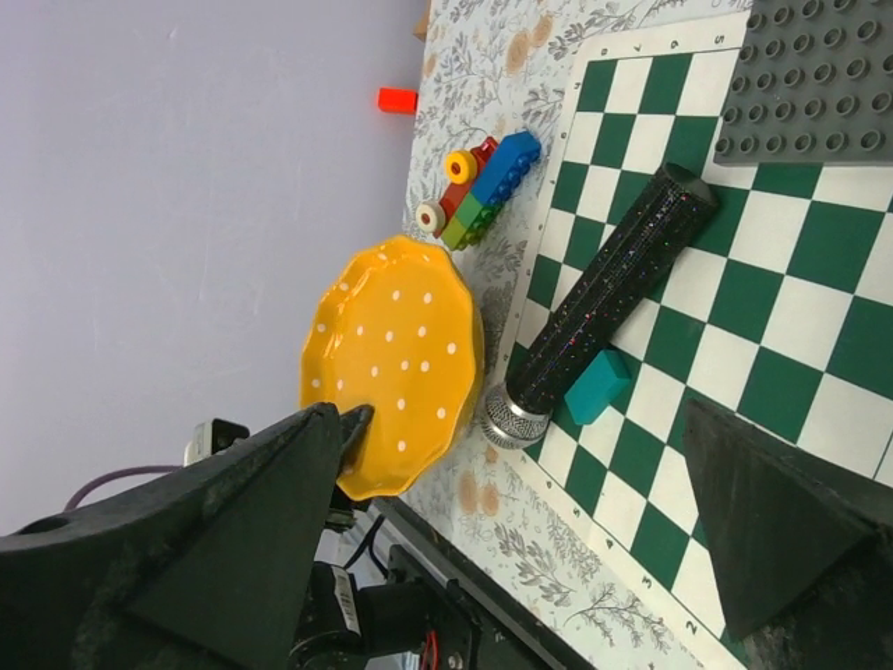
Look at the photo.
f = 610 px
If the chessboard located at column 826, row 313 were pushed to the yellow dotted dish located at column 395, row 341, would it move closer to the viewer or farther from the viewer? Farther
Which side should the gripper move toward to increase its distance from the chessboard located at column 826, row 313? Left
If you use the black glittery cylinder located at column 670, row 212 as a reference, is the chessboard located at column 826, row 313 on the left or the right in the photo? Right
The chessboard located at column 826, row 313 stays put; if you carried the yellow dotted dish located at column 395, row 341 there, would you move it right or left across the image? Right
